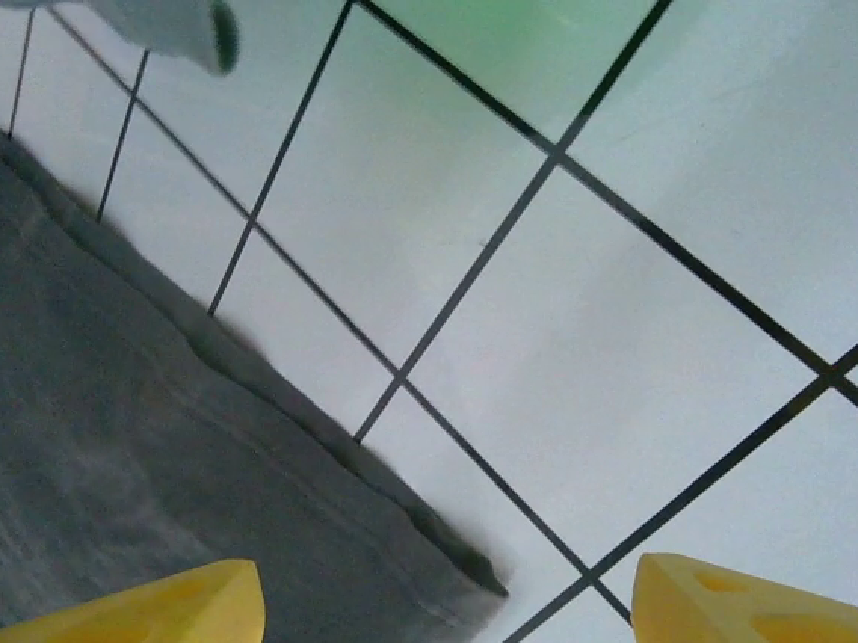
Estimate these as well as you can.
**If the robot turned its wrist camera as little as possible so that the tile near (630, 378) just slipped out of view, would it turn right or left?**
left

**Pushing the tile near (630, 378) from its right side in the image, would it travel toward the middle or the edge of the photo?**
the middle

